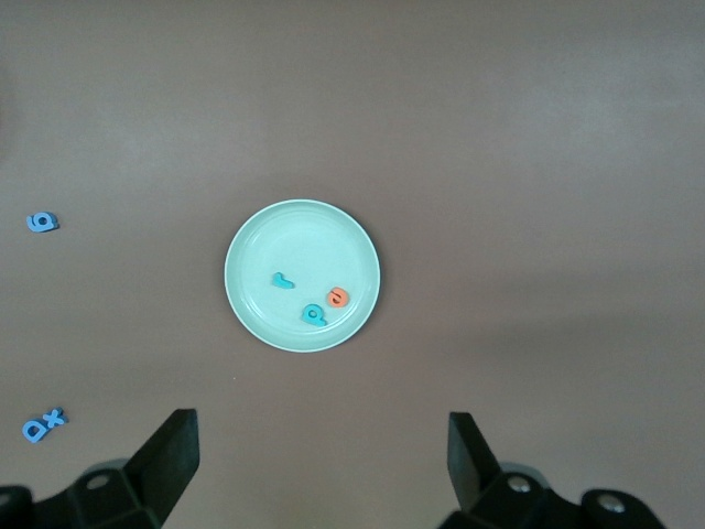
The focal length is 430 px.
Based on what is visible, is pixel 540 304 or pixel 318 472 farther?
pixel 318 472

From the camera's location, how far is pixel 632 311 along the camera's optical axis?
576 mm

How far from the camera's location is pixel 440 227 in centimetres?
55.9

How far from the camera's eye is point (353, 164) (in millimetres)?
547

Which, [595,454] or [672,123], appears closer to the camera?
[672,123]

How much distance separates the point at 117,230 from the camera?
1.847ft

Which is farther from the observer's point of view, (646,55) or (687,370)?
(687,370)

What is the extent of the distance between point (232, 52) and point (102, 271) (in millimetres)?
335

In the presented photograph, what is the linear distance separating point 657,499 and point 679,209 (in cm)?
42.2

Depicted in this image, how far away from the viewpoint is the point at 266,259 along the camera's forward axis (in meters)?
0.56

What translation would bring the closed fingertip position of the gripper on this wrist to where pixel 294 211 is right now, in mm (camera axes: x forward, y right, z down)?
(380, -66, -130)

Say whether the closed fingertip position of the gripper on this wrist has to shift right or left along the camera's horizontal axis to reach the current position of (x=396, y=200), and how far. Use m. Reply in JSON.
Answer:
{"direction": "right", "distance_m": 0.064}

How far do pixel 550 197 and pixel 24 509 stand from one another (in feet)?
1.90

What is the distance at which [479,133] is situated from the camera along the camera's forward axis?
540 millimetres

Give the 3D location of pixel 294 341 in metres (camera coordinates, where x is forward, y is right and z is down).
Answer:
(0.571, -0.081, 0.100)

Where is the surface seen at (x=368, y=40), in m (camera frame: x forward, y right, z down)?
(0.522, 0.016, -0.279)

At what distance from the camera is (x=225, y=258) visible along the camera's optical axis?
568 mm

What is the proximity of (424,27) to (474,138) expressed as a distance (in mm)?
148

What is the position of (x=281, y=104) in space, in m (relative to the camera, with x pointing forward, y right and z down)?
(0.535, -0.093, -0.204)

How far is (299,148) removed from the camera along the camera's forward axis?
0.54 metres

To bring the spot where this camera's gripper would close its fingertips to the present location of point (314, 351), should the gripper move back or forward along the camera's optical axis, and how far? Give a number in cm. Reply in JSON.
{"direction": "forward", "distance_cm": 40.1}

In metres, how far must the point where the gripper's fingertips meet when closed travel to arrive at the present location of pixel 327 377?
0.44

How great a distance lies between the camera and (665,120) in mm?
536

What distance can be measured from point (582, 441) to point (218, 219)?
596 millimetres

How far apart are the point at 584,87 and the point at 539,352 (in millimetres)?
349
